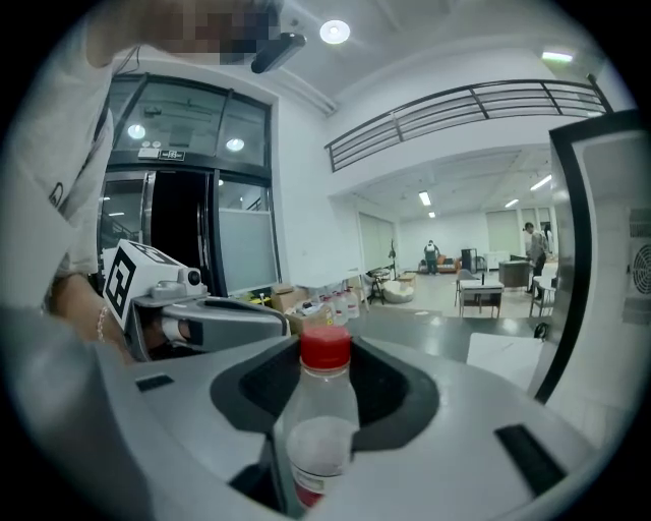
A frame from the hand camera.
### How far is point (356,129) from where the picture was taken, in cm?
261

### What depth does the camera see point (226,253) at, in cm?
195

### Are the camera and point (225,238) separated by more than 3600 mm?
no

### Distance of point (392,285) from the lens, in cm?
415

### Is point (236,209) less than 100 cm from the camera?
no

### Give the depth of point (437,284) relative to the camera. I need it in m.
4.69

